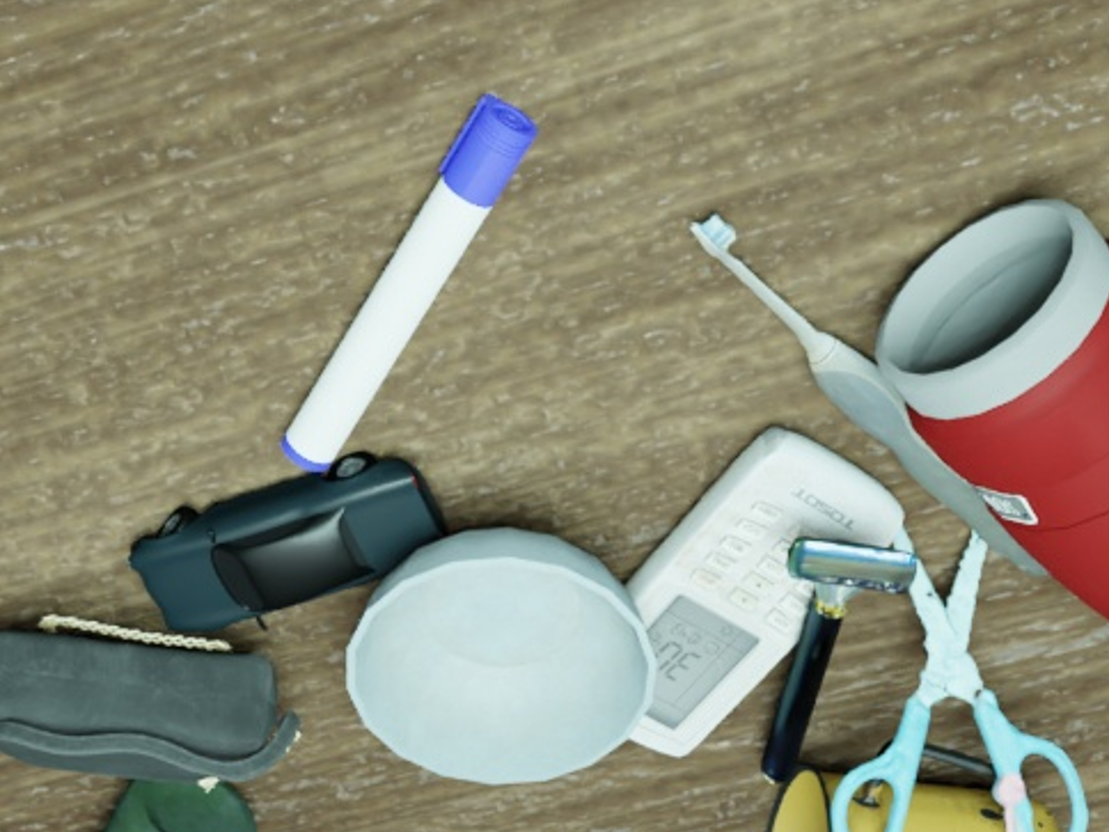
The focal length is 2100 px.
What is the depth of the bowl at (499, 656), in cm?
73.2
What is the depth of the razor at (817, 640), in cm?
74.6
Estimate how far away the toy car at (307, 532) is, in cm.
73.9
